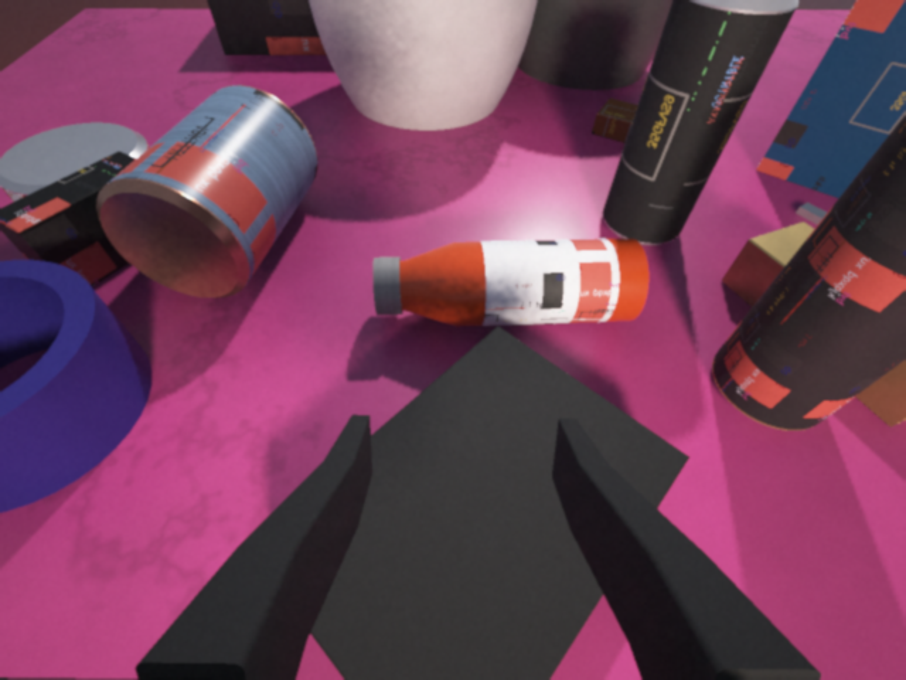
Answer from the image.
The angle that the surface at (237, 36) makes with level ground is 90°.
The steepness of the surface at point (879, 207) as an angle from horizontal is 90°.
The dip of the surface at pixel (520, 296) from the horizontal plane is 64°.
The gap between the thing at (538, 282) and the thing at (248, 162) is 6 cm.
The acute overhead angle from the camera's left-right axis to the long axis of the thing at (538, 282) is 4°.
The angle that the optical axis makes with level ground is 51°.
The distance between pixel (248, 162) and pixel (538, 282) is 16 cm.
